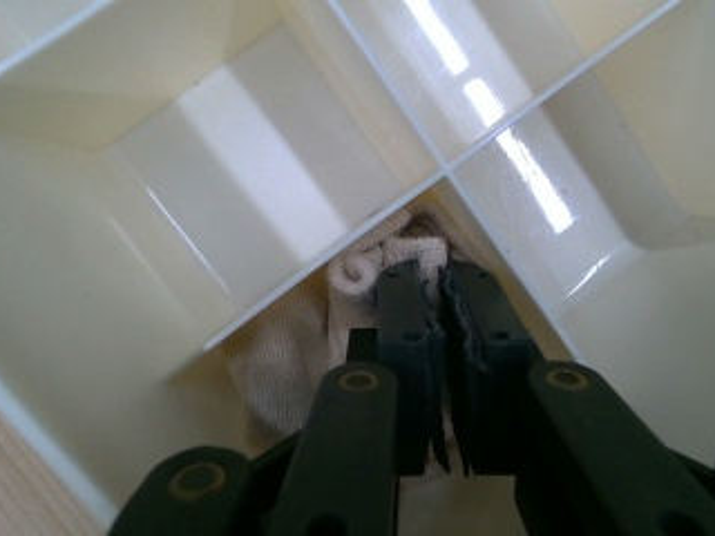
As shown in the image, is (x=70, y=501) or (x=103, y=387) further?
(x=70, y=501)

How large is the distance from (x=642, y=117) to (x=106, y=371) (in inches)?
5.43

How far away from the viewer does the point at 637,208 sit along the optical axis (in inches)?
5.37

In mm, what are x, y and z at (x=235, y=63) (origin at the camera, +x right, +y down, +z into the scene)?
(-32, -54, 131)

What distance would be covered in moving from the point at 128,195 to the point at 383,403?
0.103 meters

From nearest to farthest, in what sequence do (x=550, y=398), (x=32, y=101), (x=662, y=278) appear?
(x=550, y=398) → (x=32, y=101) → (x=662, y=278)

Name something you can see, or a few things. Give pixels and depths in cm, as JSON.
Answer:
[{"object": "white plastic divider tray", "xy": [41, 324], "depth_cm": 7.4}, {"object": "cream cloth wad", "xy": [287, 345], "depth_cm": 11.3}]

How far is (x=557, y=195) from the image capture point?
0.137 meters

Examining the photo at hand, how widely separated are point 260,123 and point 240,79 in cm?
1.3

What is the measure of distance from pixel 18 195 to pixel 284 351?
2.32 inches

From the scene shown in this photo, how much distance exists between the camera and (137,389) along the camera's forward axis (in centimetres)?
8.6

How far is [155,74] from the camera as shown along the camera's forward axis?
0.115 metres

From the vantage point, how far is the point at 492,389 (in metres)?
0.074

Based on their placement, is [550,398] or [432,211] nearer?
[550,398]

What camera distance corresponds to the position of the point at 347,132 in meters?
0.134

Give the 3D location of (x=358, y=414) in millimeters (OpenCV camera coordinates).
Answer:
(0, 19, 62)

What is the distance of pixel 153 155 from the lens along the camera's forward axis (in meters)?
0.133

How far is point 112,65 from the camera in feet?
0.336
